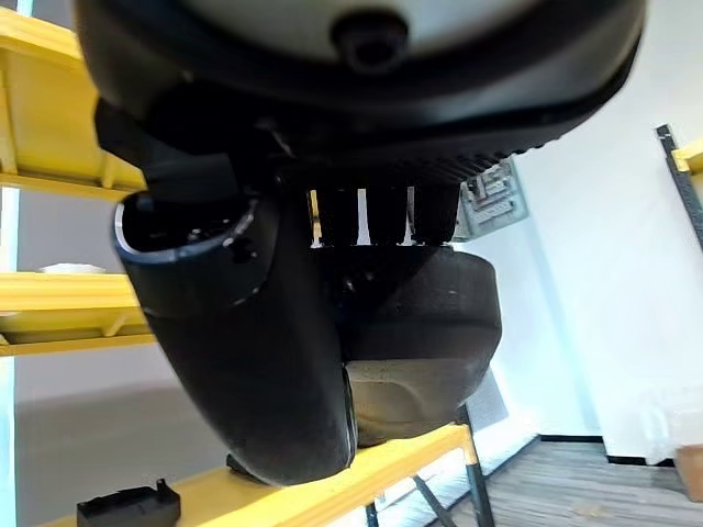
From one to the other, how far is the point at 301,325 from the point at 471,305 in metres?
0.055

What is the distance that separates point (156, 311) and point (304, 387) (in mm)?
35

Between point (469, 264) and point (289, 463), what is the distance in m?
0.077

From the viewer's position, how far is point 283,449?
0.279ft

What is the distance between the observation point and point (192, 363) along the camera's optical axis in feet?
0.217

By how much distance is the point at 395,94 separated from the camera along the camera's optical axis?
4.8 cm

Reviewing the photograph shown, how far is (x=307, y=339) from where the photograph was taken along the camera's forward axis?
0.070 m

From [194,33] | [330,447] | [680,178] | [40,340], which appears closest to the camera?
[194,33]

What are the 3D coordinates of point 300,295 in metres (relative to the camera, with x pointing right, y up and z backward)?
(-0.010, -0.005, -0.067)

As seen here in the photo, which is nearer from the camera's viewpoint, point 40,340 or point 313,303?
point 313,303

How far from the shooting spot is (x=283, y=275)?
63 mm

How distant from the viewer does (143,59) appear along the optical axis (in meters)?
0.045

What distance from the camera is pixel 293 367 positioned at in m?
0.071

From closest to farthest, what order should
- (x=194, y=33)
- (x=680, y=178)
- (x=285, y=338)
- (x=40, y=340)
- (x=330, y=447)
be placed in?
(x=194, y=33) < (x=285, y=338) < (x=330, y=447) < (x=40, y=340) < (x=680, y=178)

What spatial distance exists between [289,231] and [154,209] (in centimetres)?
2.5

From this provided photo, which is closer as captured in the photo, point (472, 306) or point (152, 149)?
point (152, 149)

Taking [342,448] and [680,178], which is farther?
[680,178]

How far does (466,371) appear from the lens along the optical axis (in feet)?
0.329

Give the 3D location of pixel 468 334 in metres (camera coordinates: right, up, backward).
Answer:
(0.034, -0.018, -0.095)

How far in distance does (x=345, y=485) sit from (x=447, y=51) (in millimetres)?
598

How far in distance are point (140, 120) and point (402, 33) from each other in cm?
4.2

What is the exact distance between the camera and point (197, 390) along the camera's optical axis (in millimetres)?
71

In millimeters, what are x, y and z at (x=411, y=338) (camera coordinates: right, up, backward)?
(17, -19, -92)
